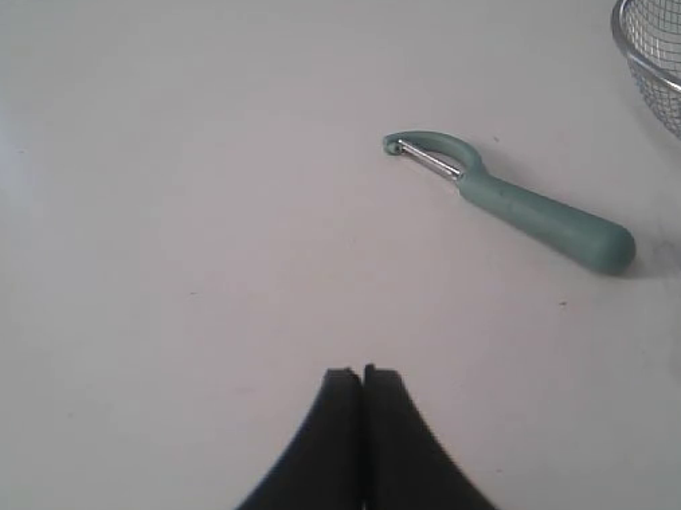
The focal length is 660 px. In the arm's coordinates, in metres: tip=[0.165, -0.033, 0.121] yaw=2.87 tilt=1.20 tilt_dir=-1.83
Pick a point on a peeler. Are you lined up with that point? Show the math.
Peeler: at (516, 203)
Going straight down, the gripper lands: below the image
Gap right in the image ≈ 0.075 m
Gap up in the image ≈ 0.191 m
Image right, in the arm's axes = (cos(yaw), sin(yaw)) = (cos(2.87), sin(2.87)) = (-0.963, 0.268)
Image up, in the arm's axes = (-sin(yaw), cos(yaw)) = (-0.268, -0.963)
Move = gap right * image right + gap up * image up = 0.075 * (-0.963, 0.268) + 0.191 * (-0.268, -0.963) = (-0.123, -0.164) m
Target = tip + move = (0.165, -0.033) + (-0.123, -0.164) = (0.042, -0.197) m
Distance to move = sqrt((-0.123)^2 + (-0.164)^2) = 0.205 m
Lined up (within 0.02 m)? 0.205 >= 0.02, so no
